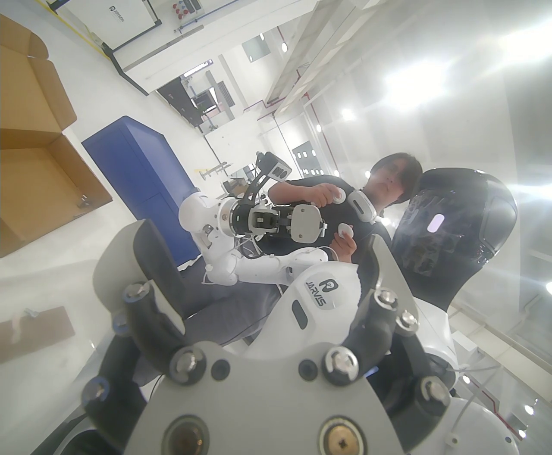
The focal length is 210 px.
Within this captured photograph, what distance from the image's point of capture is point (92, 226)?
564 mm

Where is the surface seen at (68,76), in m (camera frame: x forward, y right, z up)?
(2.094, -2.242, 1.703)

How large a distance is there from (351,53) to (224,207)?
19.399ft

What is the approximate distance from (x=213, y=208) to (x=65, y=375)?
0.389 m

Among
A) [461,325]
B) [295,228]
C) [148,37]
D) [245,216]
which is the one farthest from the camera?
[461,325]

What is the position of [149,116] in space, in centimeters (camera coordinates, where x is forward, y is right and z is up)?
(401.3, -237.0, 222.6)

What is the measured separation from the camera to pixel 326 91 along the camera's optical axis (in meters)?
5.630

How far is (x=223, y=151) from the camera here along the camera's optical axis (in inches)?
250.15

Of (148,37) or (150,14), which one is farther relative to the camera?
(148,37)

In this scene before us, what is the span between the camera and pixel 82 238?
50.8 cm

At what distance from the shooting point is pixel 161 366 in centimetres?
6.3

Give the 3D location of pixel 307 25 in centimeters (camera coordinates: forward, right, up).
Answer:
(421.0, 86.0, 437.8)

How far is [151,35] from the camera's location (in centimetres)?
325.4

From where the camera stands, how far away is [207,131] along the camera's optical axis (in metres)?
6.138

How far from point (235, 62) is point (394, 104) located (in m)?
4.370

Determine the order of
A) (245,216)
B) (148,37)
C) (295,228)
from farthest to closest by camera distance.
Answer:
(148,37) > (245,216) > (295,228)

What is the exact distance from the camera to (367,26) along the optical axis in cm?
377.5

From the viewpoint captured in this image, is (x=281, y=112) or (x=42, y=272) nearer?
(x=42, y=272)

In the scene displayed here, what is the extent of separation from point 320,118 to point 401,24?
10.315 ft

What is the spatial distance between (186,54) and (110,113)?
204.0cm

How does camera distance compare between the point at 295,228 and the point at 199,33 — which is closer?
the point at 295,228

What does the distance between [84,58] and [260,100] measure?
4601 millimetres

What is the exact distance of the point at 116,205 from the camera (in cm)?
71.6
